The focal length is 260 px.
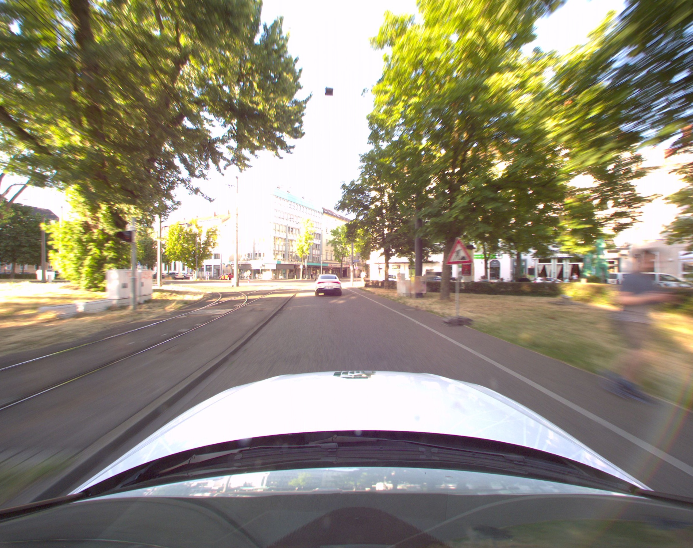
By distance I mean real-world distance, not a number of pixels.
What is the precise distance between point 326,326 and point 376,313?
2822 millimetres

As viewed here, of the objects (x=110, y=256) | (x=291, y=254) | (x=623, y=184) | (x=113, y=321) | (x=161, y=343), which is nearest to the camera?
(x=161, y=343)

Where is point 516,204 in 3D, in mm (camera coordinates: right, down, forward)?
(8449, -3427, 13284)

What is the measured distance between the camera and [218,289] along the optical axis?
2326 cm

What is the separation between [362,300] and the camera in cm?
1417

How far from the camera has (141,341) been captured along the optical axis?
18.2 ft

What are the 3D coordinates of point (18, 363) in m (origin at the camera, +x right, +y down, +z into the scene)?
(-5.57, 1.51, 4.34)

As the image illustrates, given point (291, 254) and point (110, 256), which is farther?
point (291, 254)

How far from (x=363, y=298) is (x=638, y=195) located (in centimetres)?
1175

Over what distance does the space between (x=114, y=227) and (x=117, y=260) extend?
307 cm

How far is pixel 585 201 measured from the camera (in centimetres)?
990

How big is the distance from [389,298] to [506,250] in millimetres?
12748

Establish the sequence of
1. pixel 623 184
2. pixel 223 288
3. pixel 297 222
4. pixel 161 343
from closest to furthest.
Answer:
pixel 161 343 < pixel 623 184 < pixel 223 288 < pixel 297 222

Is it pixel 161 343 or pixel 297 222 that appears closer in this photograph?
pixel 161 343

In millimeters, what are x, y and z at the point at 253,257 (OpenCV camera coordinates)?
(-21687, -3283, 57683)

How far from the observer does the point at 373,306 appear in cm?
1172

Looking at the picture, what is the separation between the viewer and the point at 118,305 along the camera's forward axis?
9.52 metres

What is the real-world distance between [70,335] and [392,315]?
8499mm

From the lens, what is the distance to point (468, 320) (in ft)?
25.3

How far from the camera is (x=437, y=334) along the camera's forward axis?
6.31 meters

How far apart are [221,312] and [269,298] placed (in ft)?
16.9

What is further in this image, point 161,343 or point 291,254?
point 291,254

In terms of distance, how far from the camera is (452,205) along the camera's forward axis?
9394 mm
